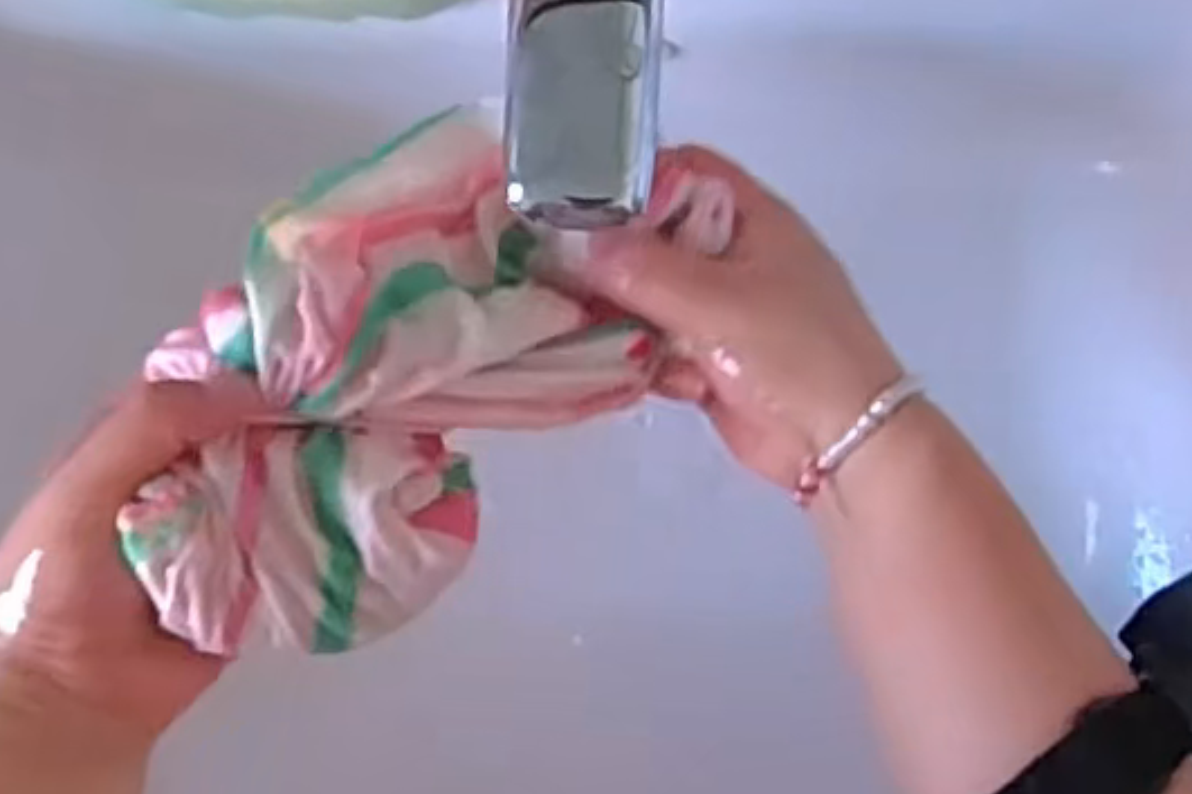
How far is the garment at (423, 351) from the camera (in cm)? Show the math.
Endpoints: (154, 608), (544, 231)
True size ≈ 16.9 cm
Size in the image = sqrt((544 - 154)^2 + (608 - 231)^2) = 542 px
Focal length ≈ 1260 px
Distance from the camera = focal length * true size / size in the image = 1260 * 16.9 / 542 = 39.3 cm
